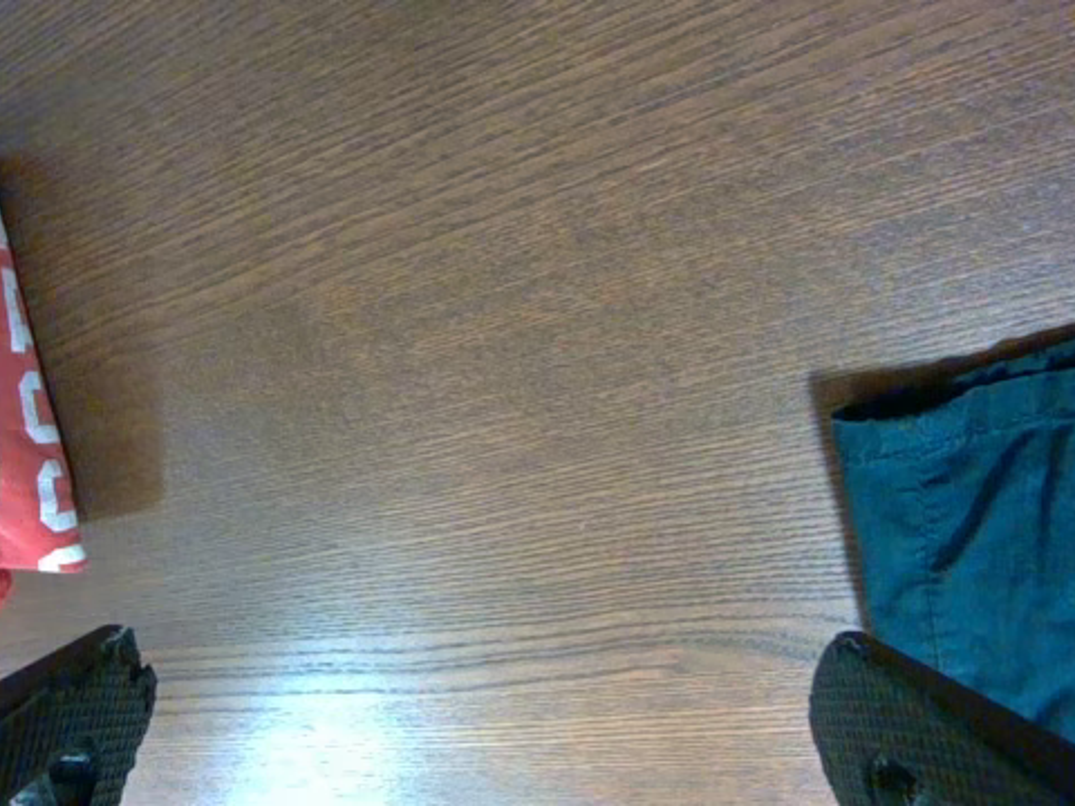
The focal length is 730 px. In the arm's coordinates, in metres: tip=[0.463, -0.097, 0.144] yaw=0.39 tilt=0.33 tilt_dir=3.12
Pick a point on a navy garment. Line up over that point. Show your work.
Navy garment: pixel (1026, 466)
Where the gripper would land: (625, 377)
Gap right in the picture ≈ 0.112 m
Gap up in the picture ≈ -0.014 m
Picture right, in the arm's axes = (cos(yaw), sin(yaw)) = (cos(0.39), sin(0.39)) = (0.925, 0.380)
Picture up, in the arm's axes = (-sin(yaw), cos(yaw)) = (-0.380, 0.925)
Move = gap right × picture right + gap up × picture up = 0.112 × (0.925, 0.380) + (-0.014) × (-0.380, 0.925) = (0.109, 0.030) m
New position = tip + move = (0.463, -0.097) + (0.109, 0.030) = (0.572, -0.067) m
Length of the move = √(0.109² + 0.030²) = 0.113 m
Lined up to begin with (within 0.02 m)? 0.113 ≥ 0.02, so no
